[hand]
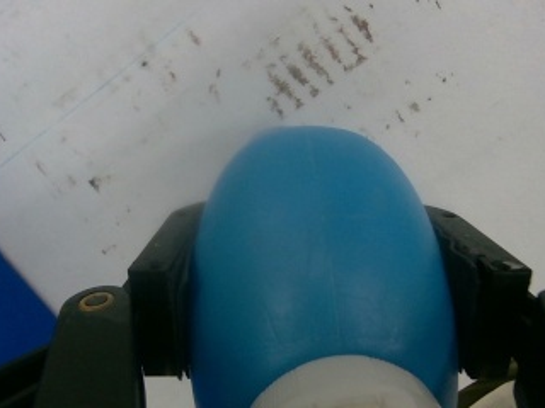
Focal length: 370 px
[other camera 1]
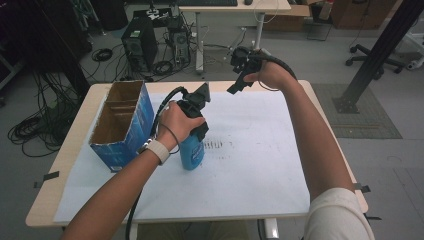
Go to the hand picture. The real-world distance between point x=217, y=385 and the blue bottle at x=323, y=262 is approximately 31 millimeters.
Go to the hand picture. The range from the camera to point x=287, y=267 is 72 millimeters.
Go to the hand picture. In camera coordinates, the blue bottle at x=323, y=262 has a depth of 72 millimeters.
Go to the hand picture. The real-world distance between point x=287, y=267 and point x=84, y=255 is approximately 199 millimeters.
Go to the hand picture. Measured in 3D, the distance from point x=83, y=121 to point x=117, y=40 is 50 millimeters.
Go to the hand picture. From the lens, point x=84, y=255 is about 230 millimeters away.
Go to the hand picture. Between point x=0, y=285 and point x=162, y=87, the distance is 148 millimeters.
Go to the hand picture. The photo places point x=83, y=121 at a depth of 214 millimeters.
